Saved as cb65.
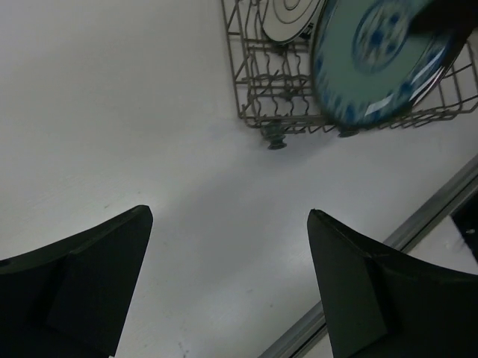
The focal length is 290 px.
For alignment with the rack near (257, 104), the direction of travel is right.
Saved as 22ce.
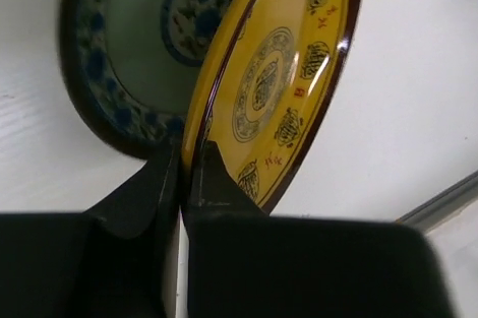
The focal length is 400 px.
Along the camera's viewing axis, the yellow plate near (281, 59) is 19.6 centimeters out.
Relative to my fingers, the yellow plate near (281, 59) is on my right.
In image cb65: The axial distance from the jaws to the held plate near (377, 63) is 16.3 centimeters.
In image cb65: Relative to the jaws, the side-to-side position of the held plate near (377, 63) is 12.7 centimeters to the right.
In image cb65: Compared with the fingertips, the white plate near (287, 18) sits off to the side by 8.1 centimeters to the right.
